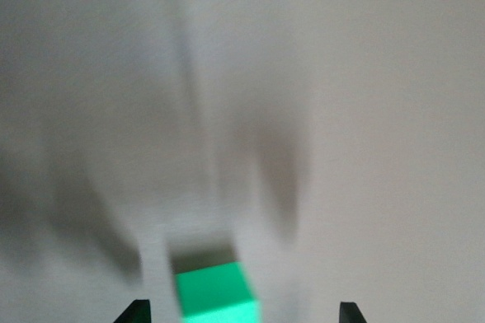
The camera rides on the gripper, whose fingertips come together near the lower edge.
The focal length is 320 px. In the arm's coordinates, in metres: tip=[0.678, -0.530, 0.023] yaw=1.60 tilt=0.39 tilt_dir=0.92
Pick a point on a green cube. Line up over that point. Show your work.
Green cube: pixel (218, 316)
Going straight down, the gripper lands at: (246, 322)
Gap right in the picture: about -0.016 m
Gap up in the picture: about 0.015 m
Picture right, in the arm's axes = (cos(yaw), sin(yaw)) = (cos(1.60), sin(1.60)) = (-0.029, 1.000)
Picture up, in the arm's axes = (-sin(yaw), cos(yaw)) = (-1.000, -0.029)
Move = gap right * picture right + gap up * picture up = -0.016 * (-0.029, 1.000) + 0.015 * (-1.000, -0.029) = (-0.015, -0.016) m
New position = tip + move = (0.678, -0.530) + (-0.015, -0.016) = (0.663, -0.546) m
Distance to move = sqrt((-0.015)^2 + (-0.016)^2) = 0.022 m
Lined up before moving (within 0.02 m)? 0.022 >= 0.02, so no
